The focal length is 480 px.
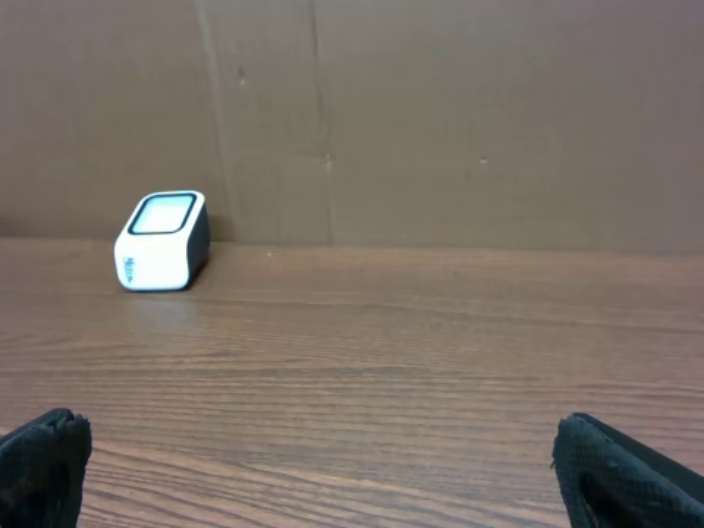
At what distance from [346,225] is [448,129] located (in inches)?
7.00

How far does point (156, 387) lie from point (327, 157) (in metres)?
0.347

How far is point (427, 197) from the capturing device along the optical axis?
0.602 metres

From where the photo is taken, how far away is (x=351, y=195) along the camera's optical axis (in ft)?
2.043

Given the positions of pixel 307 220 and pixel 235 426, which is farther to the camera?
pixel 307 220

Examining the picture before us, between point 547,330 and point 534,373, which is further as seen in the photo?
point 547,330

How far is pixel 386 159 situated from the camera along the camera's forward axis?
59.2 cm

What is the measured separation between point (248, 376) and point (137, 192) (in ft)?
1.379

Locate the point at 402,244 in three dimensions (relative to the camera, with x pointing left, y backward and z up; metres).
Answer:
(-0.066, -0.636, 0.026)

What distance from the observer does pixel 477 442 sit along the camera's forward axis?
330 millimetres

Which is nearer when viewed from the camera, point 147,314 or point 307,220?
point 147,314

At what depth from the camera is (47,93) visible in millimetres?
656

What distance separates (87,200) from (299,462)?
0.596m

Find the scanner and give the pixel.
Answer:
(162, 242)

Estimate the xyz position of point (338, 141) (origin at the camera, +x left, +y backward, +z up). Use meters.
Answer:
(0.018, -0.596, 0.154)

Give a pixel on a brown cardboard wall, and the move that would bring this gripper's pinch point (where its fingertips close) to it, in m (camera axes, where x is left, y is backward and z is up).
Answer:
(453, 118), offset (-0.122, -0.461, 0.204)

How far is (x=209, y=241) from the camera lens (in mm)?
642

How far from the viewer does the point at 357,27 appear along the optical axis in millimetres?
536

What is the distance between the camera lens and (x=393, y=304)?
1.648ft
